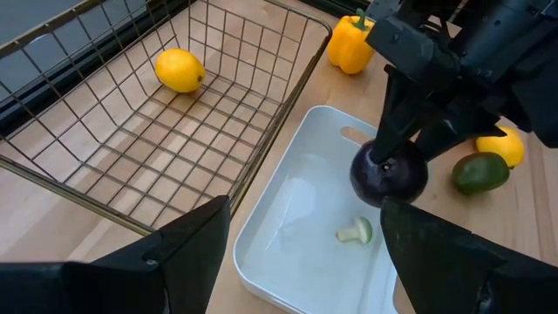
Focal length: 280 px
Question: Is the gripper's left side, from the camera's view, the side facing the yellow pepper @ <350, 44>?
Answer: no

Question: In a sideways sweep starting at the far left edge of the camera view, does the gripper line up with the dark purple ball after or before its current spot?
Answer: after

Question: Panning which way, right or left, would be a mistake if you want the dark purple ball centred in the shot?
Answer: left

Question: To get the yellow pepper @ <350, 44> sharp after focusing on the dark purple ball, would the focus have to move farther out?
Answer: yes

